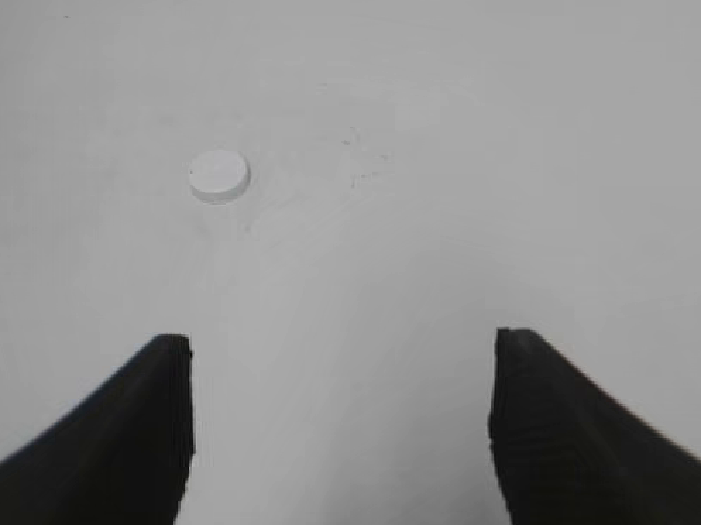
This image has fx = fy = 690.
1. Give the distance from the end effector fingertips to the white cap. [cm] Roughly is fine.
36
